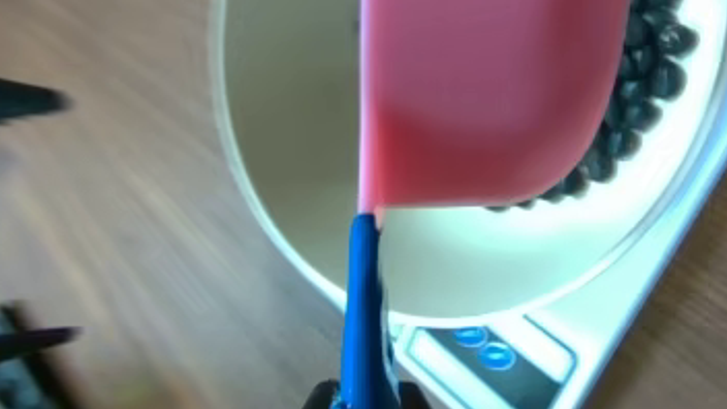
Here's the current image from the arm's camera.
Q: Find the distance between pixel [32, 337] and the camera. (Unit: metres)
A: Roughly 0.260 metres.
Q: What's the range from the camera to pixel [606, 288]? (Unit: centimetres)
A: Roughly 23.5 centimetres.
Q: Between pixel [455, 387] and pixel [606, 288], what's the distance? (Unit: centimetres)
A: Roughly 8.6 centimetres.
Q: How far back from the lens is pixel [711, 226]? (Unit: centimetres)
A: Roughly 23.3 centimetres.
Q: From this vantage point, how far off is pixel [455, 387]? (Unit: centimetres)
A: Roughly 28.9 centimetres.
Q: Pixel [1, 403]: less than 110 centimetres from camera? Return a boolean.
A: True
